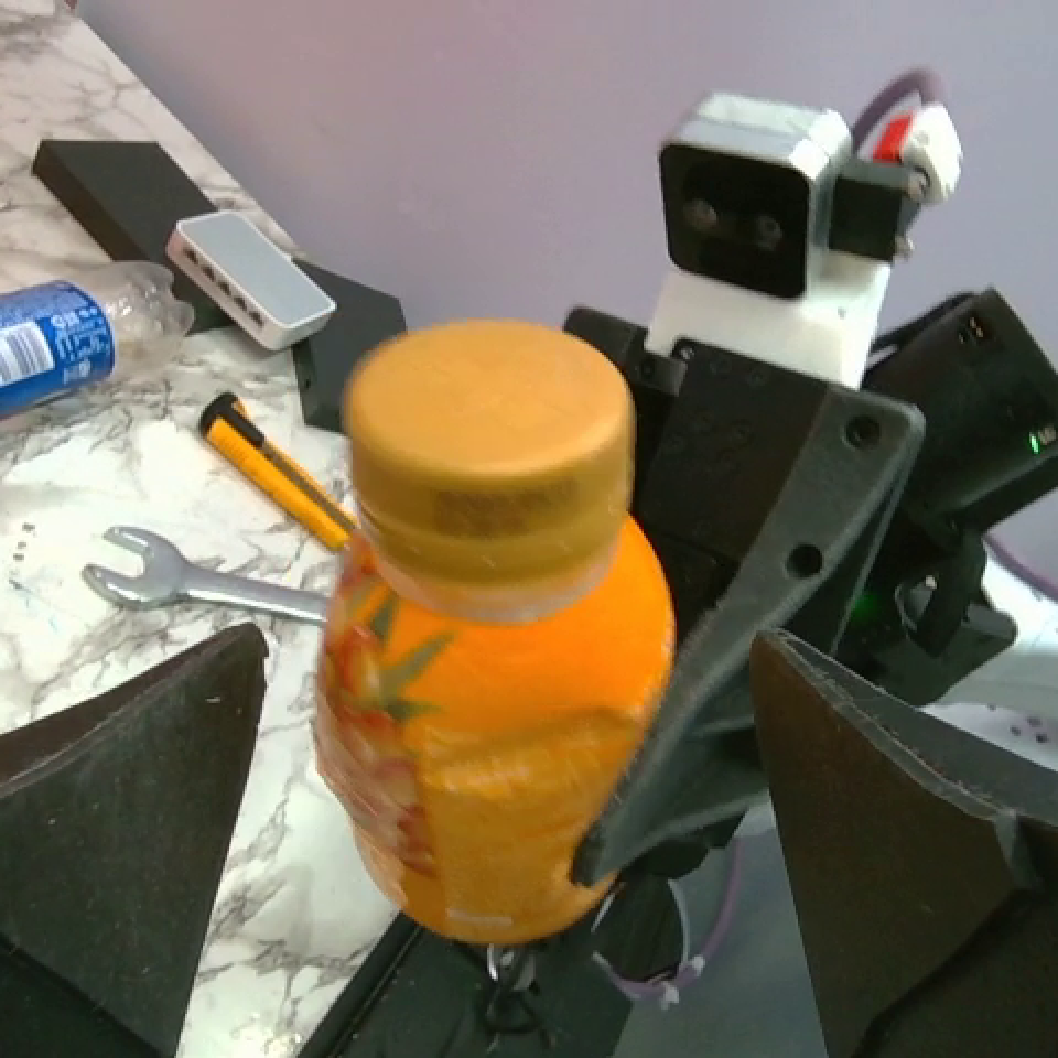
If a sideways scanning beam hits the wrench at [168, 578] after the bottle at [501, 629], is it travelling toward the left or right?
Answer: Left
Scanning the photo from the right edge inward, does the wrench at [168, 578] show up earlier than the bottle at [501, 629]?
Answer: No
